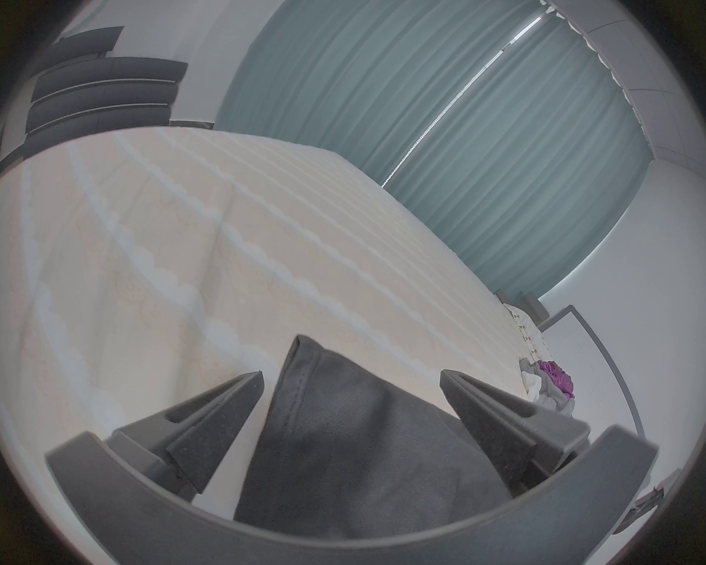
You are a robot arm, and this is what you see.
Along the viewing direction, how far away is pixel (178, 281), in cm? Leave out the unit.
9.7
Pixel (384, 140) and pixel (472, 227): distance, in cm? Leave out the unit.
86.3
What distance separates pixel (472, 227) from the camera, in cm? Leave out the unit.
121.1
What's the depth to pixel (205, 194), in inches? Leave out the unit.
6.3
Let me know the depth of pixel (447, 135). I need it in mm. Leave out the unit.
952
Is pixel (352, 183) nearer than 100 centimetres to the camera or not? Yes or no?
Yes
